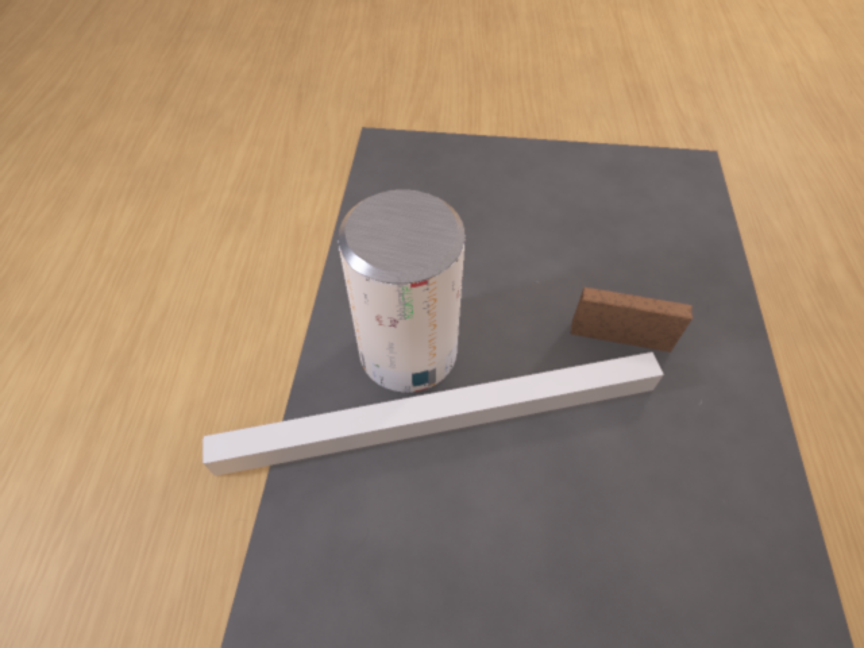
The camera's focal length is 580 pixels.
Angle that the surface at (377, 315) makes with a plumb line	0 degrees
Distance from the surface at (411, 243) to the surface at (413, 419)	112 millimetres
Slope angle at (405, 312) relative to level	90 degrees
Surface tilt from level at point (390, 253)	0 degrees
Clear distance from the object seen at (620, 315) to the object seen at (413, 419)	17 millimetres
